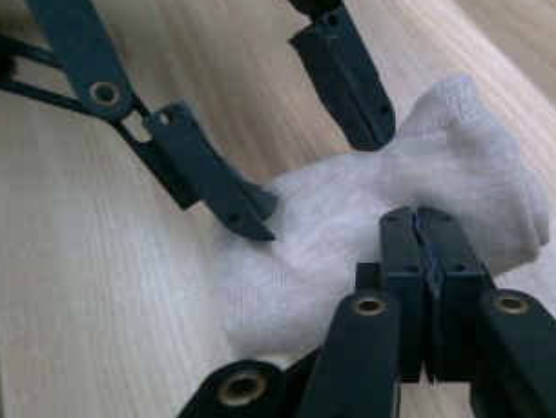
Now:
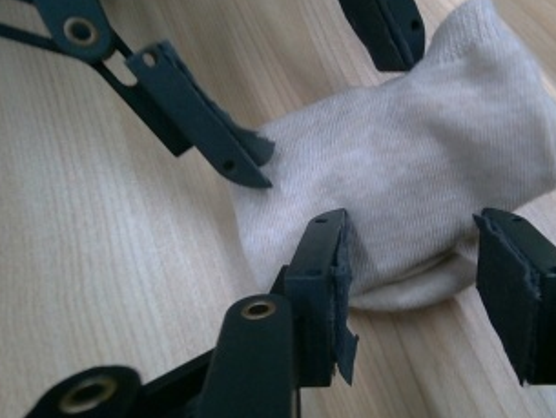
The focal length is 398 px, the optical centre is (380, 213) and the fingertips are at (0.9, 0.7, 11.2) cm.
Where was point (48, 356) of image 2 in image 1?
[83, 404]
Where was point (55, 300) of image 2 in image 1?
[90, 348]
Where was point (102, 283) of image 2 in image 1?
[134, 330]
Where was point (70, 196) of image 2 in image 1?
[103, 246]
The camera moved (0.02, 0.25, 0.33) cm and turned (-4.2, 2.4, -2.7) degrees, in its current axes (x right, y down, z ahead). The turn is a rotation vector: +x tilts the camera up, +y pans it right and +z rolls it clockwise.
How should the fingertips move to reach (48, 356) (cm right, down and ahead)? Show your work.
Match in image 1: (83, 404)
Lens distortion: small
With the camera's turn undone = (83, 404) rotated by (4.2, -2.4, 2.7) degrees = (58, 360)
Parallax in x = 58 - 48 = 10 px
Pixels from centre = 58 - 380 = -322 px
Depth = (focal length * move right - pixels from centre * move ahead) / parallax = (398 * 0.02 - (-322) * 0.33) / 10 = (7.96 - (-106.26)) / 10 = 114.22 / 10 = 11.4 cm
Right of the camera = (x - centre x) * depth / focal length = (48 - 380) * 11.4 / 398 = -9.5 cm
Down from the camera = (y - centre y) * depth / focal length = (356 - 213) * 11.4 / 398 = 4.1 cm
From the fingertips = (right, down, depth) - fingertips = (-9.5, 4.1, 11.4) - (0.9, 0.7, 11.2) = (-10.4, 3.4, 0.2) cm
Between the fingers? no
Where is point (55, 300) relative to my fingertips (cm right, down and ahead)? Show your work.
Match in image 1: (90, 348)
Lens distortion: small
With the camera's turn undone = (90, 348) rotated by (4.2, -2.4, 2.7) degrees = (65, 306)
Parallax in x = 65 - 55 = 10 px
Pixels from centre = 65 - 380 = -315 px
Depth = (focal length * move right - pixels from centre * move ahead) / parallax = (398 * 0.02 - (-315) * 0.33) / 10 = (7.96 - (-103.95)) / 10 = 111.91 / 10 = 11.2 cm
Right of the camera ≈ -9.3 cm
Down from the camera ≈ 2.5 cm
From the fingertips = (right, down, depth) - fingertips = (-9.3, 2.5, 11.2) - (0.9, 0.7, 11.2) = (-10.2, 1.8, 0.0) cm
Between the fingers? no
